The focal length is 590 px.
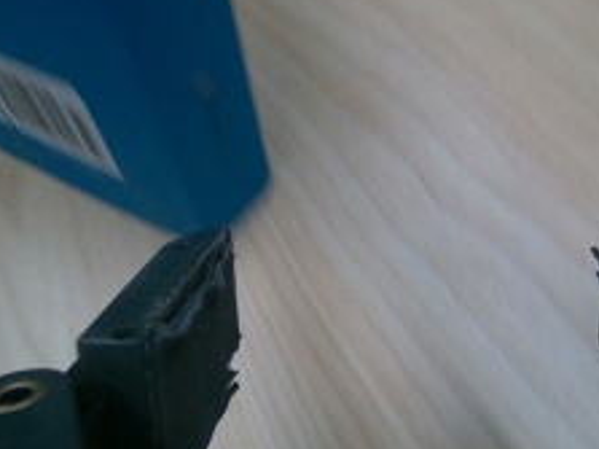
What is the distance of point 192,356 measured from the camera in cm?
7.8

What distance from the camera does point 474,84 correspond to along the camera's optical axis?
0.19 metres

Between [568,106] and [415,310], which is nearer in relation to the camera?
[415,310]

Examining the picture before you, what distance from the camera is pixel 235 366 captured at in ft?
0.46

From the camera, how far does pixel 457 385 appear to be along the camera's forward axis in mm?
131

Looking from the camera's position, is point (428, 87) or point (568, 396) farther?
point (428, 87)

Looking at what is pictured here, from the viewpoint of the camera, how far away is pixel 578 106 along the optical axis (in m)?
0.18

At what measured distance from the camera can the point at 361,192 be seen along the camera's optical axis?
0.17 metres

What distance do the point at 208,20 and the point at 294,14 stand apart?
0.10m

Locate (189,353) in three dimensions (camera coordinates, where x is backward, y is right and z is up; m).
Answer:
(-0.077, -0.014, -0.017)

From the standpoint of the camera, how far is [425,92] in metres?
0.19

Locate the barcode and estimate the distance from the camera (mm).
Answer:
(4, 100), 163 mm

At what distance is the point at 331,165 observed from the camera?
175mm

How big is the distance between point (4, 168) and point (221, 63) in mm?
88

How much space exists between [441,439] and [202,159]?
0.09 m

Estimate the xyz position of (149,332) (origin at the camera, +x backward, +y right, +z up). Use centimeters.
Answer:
(-7.0, -1.7, -1.2)

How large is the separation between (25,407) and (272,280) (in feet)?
0.30

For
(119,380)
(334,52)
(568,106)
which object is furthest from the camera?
(334,52)
